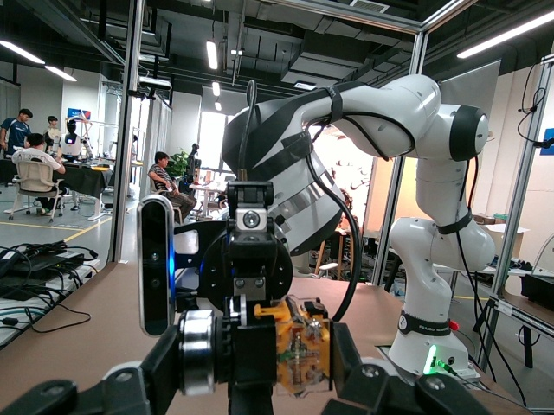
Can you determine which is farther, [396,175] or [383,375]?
[396,175]

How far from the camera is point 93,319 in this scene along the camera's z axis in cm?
91.2

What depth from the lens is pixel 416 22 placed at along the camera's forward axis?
1.459 metres

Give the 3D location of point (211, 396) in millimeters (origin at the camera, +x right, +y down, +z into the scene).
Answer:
(-139, 378, 679)

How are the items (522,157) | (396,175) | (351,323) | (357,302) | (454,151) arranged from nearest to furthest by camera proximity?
1. (454,151)
2. (351,323)
3. (357,302)
4. (396,175)
5. (522,157)

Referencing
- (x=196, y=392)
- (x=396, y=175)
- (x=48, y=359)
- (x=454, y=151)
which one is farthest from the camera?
(x=396, y=175)

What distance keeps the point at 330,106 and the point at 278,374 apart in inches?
16.10

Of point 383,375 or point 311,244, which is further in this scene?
point 311,244

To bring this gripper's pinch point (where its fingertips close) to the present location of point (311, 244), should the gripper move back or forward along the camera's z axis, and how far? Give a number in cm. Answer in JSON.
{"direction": "forward", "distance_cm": 23.6}

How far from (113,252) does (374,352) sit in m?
1.082

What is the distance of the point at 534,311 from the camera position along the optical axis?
1.582 meters

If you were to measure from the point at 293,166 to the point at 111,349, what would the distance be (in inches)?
26.84

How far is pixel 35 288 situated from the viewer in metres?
0.971

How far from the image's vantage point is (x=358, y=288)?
1511 mm

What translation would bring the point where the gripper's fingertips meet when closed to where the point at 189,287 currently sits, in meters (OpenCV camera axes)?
(-0.057, -0.005, 0.085)

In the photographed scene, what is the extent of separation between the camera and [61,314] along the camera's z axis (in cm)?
91.4

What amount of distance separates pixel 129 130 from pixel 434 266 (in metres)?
1.203

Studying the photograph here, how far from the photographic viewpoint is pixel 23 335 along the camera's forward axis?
0.790 meters

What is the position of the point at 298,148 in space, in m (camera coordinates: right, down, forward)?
(0.022, -0.075, 0.400)

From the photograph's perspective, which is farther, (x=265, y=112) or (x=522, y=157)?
(x=522, y=157)

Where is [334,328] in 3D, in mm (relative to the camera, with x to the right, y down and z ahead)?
(24, 52, 149)

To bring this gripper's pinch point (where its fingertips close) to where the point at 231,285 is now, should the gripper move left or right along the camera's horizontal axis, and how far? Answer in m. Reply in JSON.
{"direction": "left", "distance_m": 0.026}

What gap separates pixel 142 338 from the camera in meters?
0.853

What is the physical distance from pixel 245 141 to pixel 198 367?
0.278 m

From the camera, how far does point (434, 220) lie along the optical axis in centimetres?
79.3

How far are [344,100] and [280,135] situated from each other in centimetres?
15.5

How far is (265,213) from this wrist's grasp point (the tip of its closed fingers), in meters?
0.091
